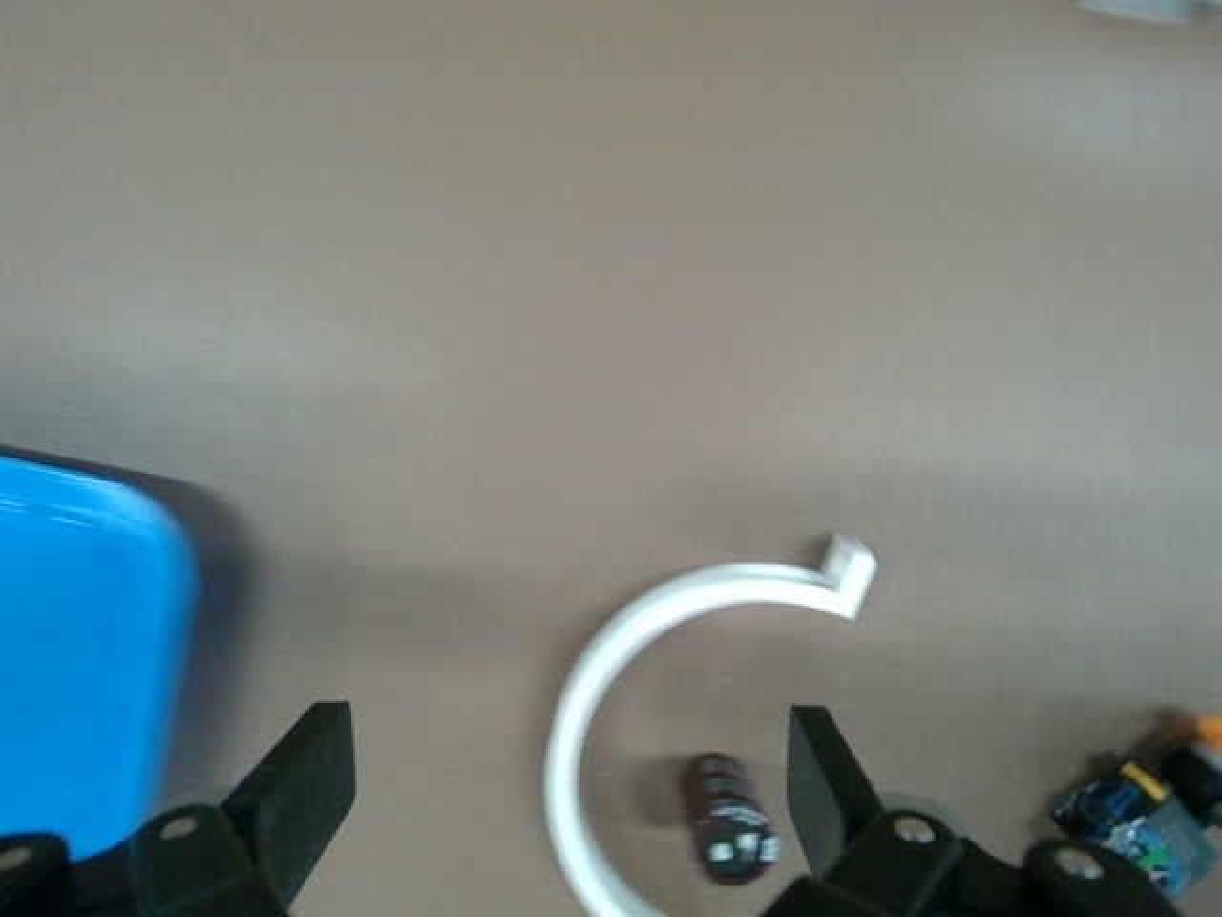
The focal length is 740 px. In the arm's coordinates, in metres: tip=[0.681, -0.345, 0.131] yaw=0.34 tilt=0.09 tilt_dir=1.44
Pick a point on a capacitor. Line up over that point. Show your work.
Capacitor: at (736, 841)
Spot straight below the gripper: (579, 620)
Gap right in the image ≈ 0.052 m
Gap up in the image ≈ -0.068 m
Image right, in the arm's axes = (cos(yaw), sin(yaw)) = (cos(0.34), sin(0.34)) = (0.943, 0.333)
Image up, in the arm's axes = (-sin(yaw), cos(yaw)) = (-0.333, 0.943)
Move = gap right × image right + gap up × image up = 0.052 × (0.943, 0.333) + (-0.068) × (-0.333, 0.943) = (0.072, -0.047) m
Goal = tip + move = (0.681, -0.345) + (0.072, -0.047) = (0.753, -0.392) m
Distance to move = √(0.072² + (-0.047)²) = 0.086 m
Lined up already (within 0.02 m)? 0.086 ≥ 0.02, so no
